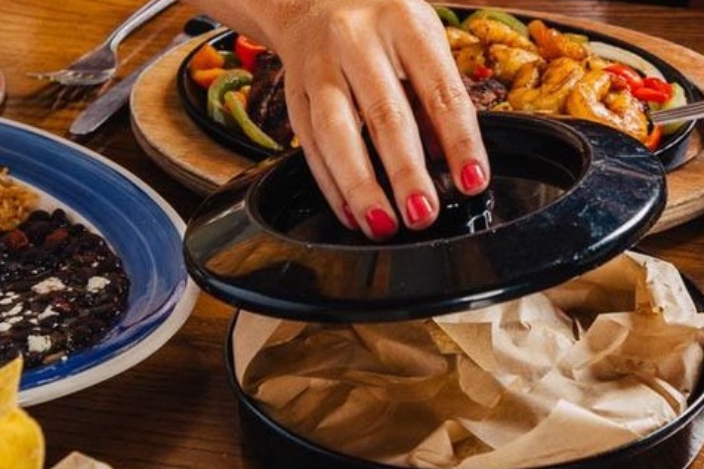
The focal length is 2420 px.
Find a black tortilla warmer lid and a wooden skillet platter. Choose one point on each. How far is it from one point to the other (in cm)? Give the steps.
Black tortilla warmer lid: at (450, 259), depth ≈ 85.3 cm
Wooden skillet platter: at (686, 182), depth ≈ 113.2 cm
Offset across the image ≈ 9.9 cm
Depth offset = 113.2 − 85.3 = 27.9 cm
Total distance = √(offset across the image² + depth offset²) = √(9.9² + 27.9²) = 29.6 cm
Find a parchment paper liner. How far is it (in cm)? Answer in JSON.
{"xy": [491, 373], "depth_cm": 90.2}
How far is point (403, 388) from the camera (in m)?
0.904
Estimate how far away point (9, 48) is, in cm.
133.4
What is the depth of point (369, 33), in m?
1.012
